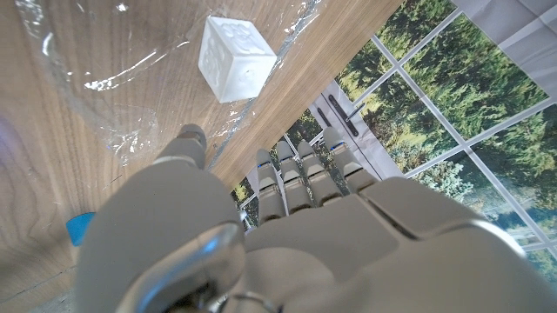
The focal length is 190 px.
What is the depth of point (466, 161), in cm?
38.1
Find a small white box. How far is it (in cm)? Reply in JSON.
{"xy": [237, 55], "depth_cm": 17.5}
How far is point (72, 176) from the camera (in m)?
0.240
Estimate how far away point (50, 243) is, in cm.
33.2
